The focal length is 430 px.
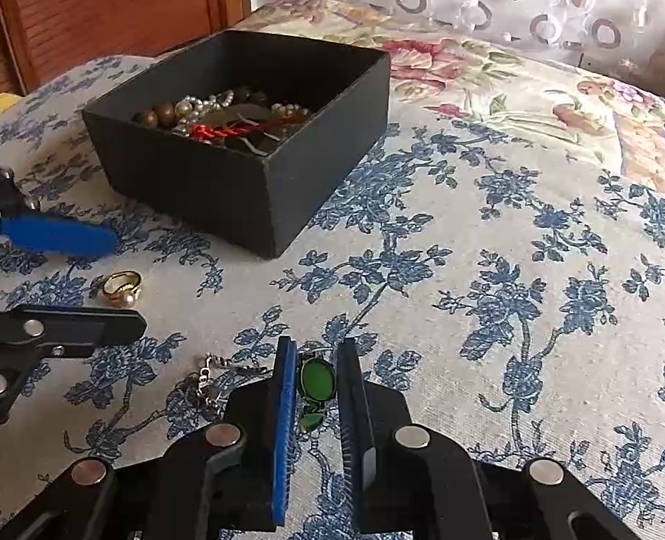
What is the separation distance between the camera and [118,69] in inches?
14.77

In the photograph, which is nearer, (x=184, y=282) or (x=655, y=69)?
(x=184, y=282)

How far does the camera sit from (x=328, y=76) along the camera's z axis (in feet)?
0.818

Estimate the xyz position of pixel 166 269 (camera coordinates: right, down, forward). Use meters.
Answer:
(-0.079, 0.000, 0.197)

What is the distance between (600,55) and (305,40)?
1.967m

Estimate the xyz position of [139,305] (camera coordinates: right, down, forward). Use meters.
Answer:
(-0.087, 0.017, 0.183)

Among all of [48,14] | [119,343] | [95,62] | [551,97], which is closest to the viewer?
[119,343]

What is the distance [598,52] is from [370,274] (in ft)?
6.687

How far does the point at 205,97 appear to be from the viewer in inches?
10.90

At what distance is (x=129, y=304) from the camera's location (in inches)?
7.02

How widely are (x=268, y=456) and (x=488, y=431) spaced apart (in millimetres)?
98

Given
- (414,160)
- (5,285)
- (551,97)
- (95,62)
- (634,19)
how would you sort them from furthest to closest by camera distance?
(634,19) > (551,97) > (95,62) > (414,160) > (5,285)

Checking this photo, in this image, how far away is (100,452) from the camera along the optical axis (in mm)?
137

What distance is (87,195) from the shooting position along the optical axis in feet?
0.776

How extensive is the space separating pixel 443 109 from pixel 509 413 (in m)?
0.817

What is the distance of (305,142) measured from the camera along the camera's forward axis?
0.582 ft

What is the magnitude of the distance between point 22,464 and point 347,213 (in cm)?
19.4

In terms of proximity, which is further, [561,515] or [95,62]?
[95,62]

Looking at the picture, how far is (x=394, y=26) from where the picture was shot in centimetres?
121.8

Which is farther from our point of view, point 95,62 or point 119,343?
point 95,62

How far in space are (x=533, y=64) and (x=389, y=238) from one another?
1.156m

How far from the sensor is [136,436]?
14.2cm

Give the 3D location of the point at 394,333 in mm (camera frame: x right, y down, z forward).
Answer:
(25, 26, 173)
